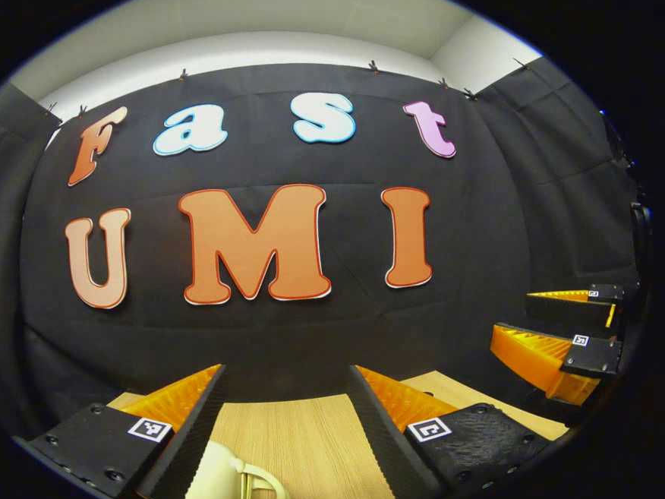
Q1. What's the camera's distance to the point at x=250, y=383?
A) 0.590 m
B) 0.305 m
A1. A) 0.590 m

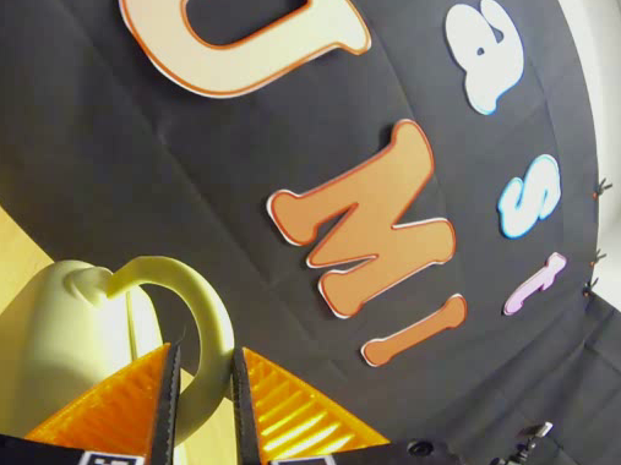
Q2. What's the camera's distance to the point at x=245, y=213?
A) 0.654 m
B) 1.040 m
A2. A) 0.654 m

